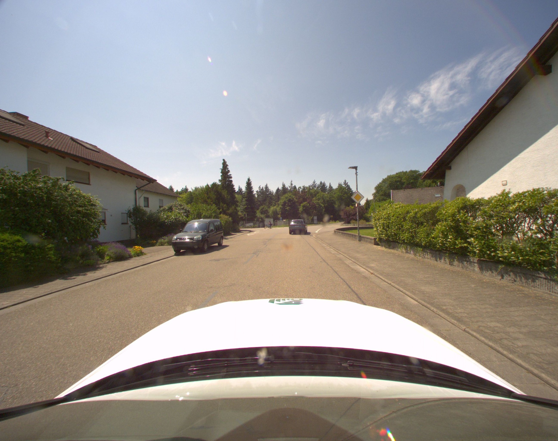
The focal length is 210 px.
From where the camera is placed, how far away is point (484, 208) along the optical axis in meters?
4.78

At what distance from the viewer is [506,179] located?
8114mm

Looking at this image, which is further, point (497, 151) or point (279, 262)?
point (497, 151)

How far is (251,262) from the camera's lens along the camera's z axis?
760cm

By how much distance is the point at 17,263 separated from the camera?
5489mm

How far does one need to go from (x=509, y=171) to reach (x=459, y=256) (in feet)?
17.4

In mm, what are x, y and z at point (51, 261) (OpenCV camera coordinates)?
(-6870, 1249, 6197)

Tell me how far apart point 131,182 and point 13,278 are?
1429 cm

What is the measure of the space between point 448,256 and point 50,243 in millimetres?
11957

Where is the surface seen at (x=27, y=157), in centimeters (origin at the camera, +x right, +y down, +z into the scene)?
(-1228, -292, 1006)

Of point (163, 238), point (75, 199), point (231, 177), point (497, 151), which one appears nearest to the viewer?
point (75, 199)

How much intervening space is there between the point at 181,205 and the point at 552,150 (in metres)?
23.2

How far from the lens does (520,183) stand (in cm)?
767

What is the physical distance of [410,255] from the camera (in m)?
7.88

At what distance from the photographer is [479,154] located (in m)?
9.22

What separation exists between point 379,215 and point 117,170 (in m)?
17.0

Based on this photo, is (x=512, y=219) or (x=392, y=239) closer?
(x=512, y=219)

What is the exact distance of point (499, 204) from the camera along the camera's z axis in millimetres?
4558

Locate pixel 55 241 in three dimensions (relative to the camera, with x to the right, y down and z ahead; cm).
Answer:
(-722, 68, 661)

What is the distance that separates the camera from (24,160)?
9.91 metres

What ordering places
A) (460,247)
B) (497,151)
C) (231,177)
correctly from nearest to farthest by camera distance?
1. (460,247)
2. (497,151)
3. (231,177)

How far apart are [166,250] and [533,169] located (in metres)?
16.5

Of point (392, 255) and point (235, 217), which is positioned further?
point (235, 217)
